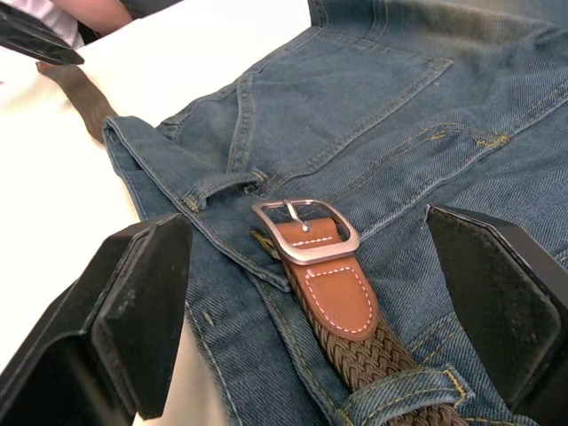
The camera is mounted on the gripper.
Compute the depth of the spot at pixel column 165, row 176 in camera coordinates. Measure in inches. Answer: 8.4
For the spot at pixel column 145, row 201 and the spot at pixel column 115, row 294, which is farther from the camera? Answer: spot at pixel column 145, row 201
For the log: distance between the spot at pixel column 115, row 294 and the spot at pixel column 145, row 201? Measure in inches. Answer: 5.9
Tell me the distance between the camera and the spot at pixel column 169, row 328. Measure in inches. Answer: 3.0
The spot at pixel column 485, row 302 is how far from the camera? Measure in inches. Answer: 2.9
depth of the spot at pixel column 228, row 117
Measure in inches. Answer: 11.0
